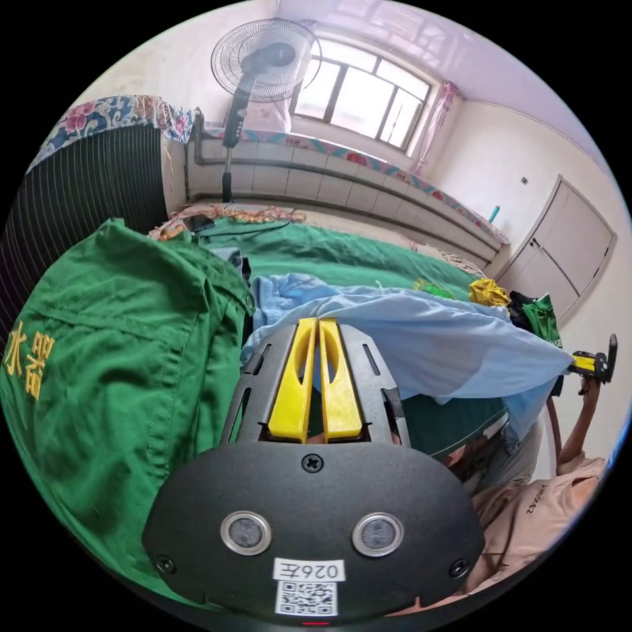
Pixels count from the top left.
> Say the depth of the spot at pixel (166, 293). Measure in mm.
194
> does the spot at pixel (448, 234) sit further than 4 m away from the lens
Nope
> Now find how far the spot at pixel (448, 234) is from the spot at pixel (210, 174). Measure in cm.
286.4
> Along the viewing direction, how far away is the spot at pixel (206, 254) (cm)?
28.2
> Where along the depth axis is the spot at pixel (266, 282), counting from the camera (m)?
0.479
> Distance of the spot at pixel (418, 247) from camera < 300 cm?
Yep
